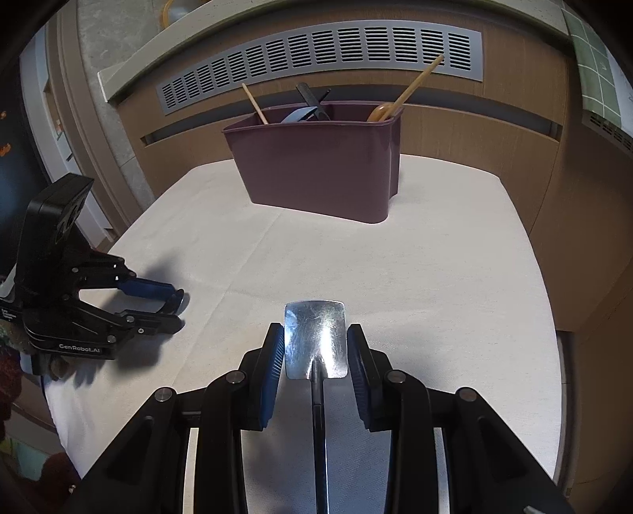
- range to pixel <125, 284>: 0.173 m
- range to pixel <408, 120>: 0.287 m
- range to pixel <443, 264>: 0.187 m
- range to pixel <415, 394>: 0.066 m
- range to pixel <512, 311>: 0.144 m
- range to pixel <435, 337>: 0.147 m
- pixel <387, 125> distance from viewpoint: 0.161 m
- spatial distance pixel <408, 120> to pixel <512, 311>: 0.287 m
